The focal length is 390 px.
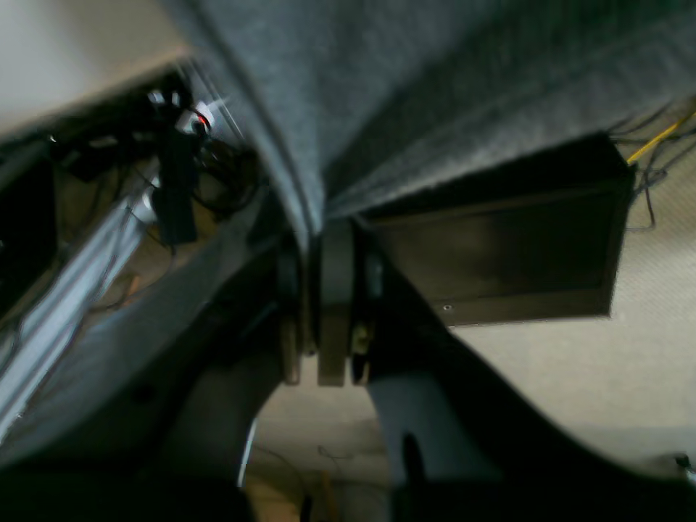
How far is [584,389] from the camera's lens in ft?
4.75

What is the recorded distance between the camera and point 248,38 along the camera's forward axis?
0.306 ft

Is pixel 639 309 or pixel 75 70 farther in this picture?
pixel 639 309

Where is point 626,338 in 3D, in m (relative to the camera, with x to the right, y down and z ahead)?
(0.849, 0.239, 1.252)

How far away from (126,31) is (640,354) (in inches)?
61.76

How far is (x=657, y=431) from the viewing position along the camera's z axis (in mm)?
1532

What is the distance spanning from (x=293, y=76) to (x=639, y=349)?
4.990 ft

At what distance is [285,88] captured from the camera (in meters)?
0.10

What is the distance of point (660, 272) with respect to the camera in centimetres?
107.4

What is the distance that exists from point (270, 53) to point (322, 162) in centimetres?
2.9

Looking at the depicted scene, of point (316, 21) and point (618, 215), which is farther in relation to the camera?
point (618, 215)

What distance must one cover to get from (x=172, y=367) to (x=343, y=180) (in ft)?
0.20

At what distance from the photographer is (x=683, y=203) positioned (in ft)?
3.09

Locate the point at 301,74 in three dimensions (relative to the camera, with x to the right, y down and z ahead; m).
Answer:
(-0.012, -0.046, 0.098)

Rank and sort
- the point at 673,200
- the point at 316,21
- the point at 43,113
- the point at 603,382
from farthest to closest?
the point at 603,382 → the point at 673,200 → the point at 43,113 → the point at 316,21

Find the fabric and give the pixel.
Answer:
(431, 72)

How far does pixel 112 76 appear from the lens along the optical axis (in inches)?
4.77

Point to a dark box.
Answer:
(503, 254)

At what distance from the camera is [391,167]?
0.10m
